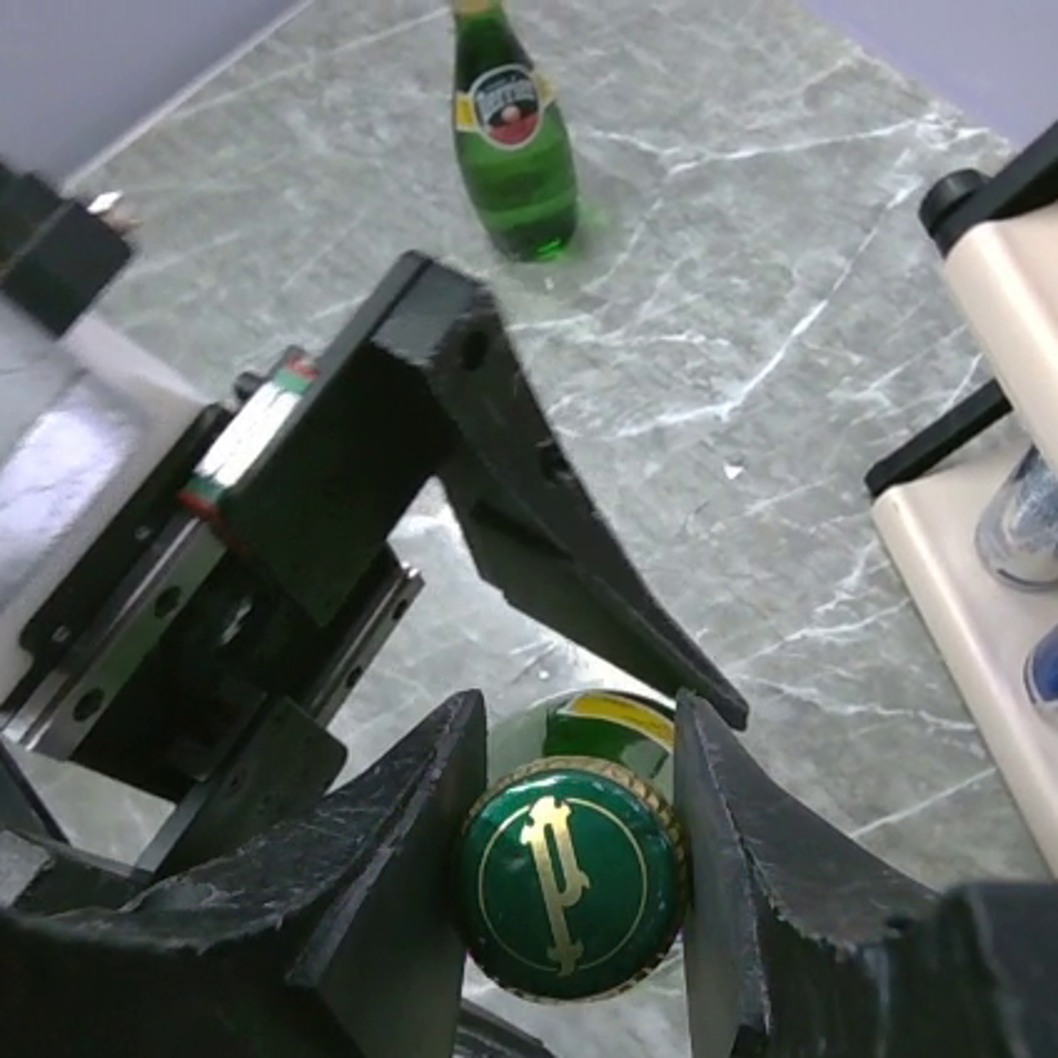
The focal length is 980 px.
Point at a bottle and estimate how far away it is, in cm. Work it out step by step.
Pixel: (512, 143)
Edge pixels: (455, 138), (563, 118)
Size in pixels = √((563 - 455)² + (138 - 118)²) = 110 px
True size ≈ 6.2 cm
Depth = focal length × true size / size in pixels = 980 × 6.2 / 110 = 55.2 cm
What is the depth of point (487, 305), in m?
0.171
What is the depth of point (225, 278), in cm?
65.8
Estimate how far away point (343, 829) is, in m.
0.092
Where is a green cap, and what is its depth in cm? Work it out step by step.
Pixel: (575, 849)
Edge pixels: (563, 999), (579, 757)
Size in pixels = √((579 - 563)² + (999 - 757)²) = 243 px
True size ≈ 2.7 cm
Depth = focal length × true size / size in pixels = 980 × 2.7 / 243 = 10.9 cm
